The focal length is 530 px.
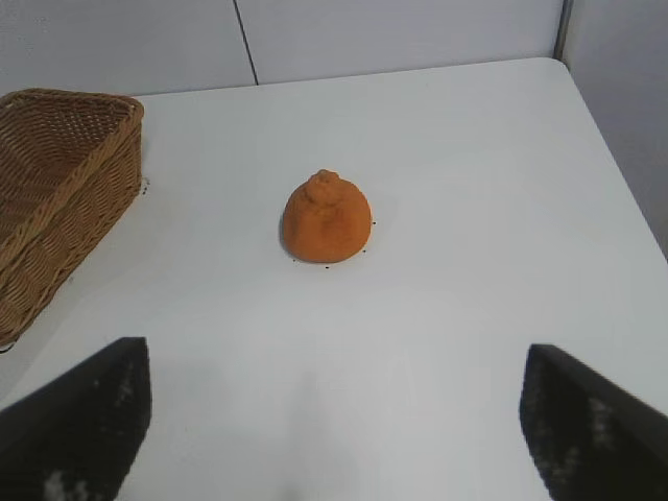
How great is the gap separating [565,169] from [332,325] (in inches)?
11.27

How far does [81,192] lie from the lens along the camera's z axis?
47.6 centimetres

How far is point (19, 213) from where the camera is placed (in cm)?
55.9

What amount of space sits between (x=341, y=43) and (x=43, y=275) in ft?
1.428

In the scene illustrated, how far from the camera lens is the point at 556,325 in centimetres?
41.0

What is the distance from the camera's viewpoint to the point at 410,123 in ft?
2.017

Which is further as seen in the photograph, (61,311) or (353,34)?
(353,34)

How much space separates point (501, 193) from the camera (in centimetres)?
51.8

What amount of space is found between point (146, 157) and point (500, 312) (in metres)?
0.430

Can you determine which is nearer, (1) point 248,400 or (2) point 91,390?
(2) point 91,390

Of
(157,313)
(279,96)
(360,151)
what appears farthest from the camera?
(279,96)

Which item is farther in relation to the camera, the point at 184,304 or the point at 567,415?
the point at 184,304

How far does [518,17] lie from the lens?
652mm

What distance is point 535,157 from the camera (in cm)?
55.1

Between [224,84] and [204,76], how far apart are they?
2.8cm

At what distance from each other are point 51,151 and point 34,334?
23.9 cm

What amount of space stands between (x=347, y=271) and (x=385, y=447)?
157 millimetres

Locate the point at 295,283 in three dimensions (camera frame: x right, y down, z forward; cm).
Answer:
(-3.6, 3.9, 46.4)

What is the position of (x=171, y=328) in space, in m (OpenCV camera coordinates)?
(-0.137, 0.074, 0.445)

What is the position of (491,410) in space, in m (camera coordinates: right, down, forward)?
(0.105, 0.117, 0.368)

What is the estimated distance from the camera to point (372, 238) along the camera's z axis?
1.619 ft

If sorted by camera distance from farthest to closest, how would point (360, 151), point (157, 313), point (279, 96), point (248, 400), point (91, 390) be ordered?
point (279, 96), point (360, 151), point (157, 313), point (248, 400), point (91, 390)

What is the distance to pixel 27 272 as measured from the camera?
1.425 feet
